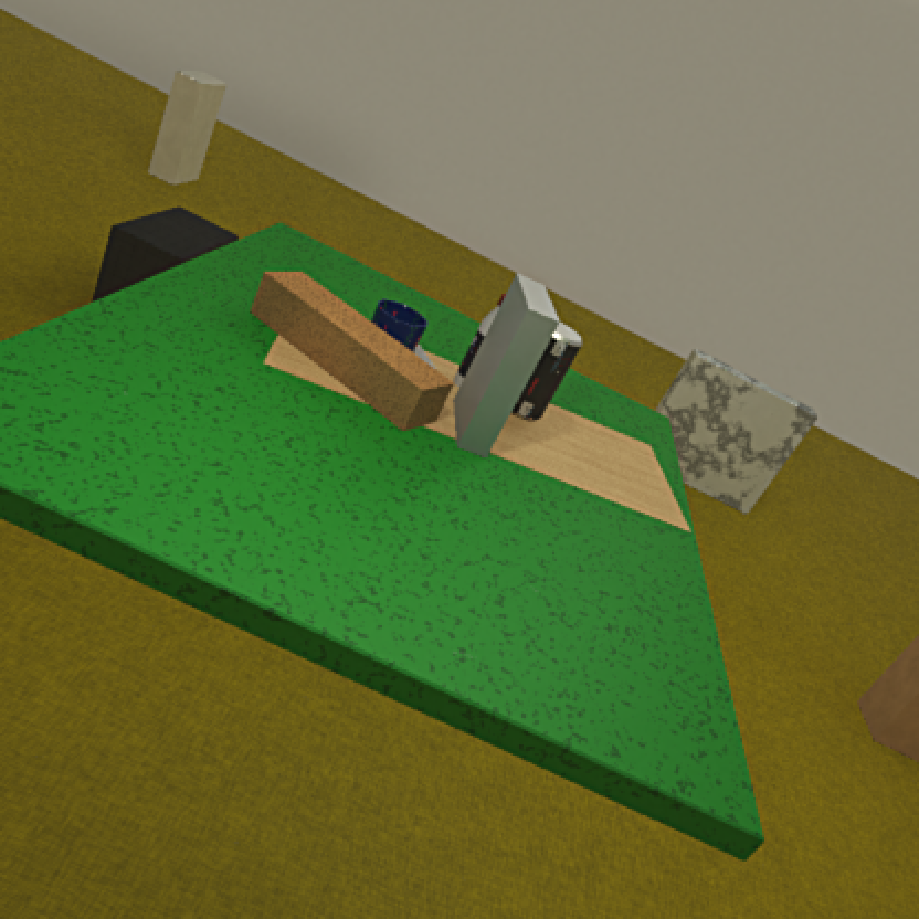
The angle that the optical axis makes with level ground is 26°.
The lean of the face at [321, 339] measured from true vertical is 0°.
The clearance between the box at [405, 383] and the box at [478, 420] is 2.5 centimeters.
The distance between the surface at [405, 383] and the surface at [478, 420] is 9.0 centimeters.
